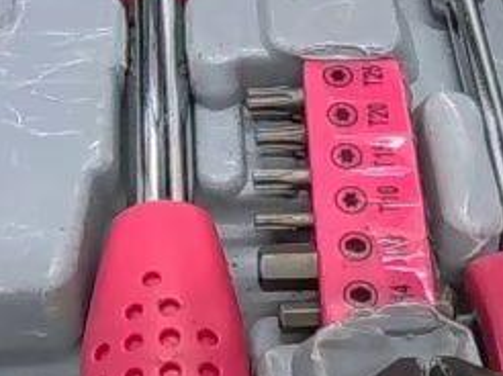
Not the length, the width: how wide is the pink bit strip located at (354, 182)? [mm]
15 millimetres.
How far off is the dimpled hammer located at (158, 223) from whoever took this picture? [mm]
103 millimetres.
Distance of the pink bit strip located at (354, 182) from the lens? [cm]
11.1 centimetres.
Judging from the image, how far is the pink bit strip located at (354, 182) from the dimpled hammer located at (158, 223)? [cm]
2.7 centimetres.
